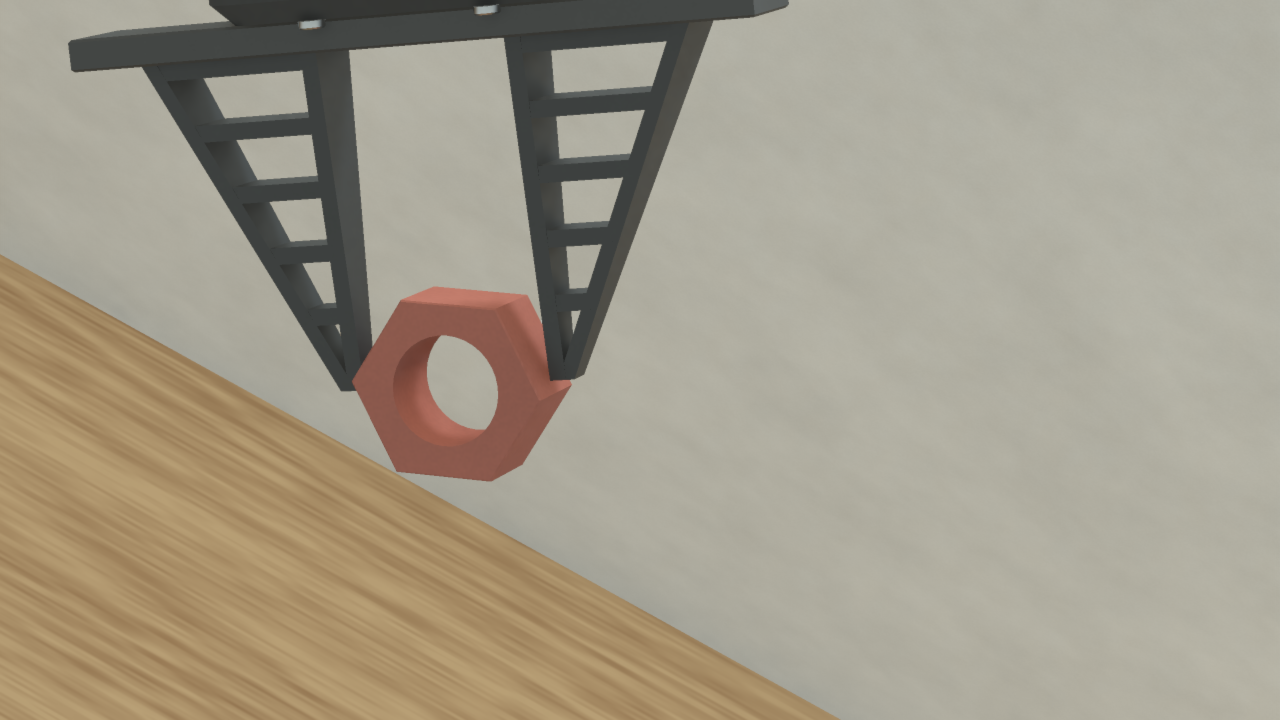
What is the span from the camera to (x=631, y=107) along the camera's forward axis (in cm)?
75.0

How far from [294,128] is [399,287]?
999 mm

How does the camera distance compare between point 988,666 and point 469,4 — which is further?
point 988,666

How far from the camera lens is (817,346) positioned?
5.229 ft

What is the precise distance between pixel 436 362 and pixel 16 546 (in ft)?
0.82

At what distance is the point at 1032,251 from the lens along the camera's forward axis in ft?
4.71

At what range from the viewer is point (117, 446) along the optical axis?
1966 millimetres

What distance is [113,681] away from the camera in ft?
6.29

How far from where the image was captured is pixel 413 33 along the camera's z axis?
2.482 ft

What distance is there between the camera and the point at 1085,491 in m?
1.57

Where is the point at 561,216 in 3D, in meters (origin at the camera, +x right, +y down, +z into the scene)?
(-0.014, -0.026, 0.768)

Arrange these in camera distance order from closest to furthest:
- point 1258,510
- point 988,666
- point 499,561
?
1. point 1258,510
2. point 988,666
3. point 499,561

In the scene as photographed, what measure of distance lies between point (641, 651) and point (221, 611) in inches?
7.62

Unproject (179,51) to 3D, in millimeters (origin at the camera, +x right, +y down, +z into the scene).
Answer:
(-84, -56, 772)

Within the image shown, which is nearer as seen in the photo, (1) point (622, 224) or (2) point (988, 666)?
(1) point (622, 224)

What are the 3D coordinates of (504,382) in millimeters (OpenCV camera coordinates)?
(-25, 4, 764)

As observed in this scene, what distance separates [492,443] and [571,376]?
0.062 ft

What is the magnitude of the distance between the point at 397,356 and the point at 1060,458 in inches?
32.17

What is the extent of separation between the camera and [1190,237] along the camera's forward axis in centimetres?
136.8

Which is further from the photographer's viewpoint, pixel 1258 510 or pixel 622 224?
pixel 1258 510

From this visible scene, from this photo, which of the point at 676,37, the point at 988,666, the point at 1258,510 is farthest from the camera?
the point at 988,666

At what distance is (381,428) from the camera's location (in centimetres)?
77.3

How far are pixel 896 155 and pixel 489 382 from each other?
0.41 meters
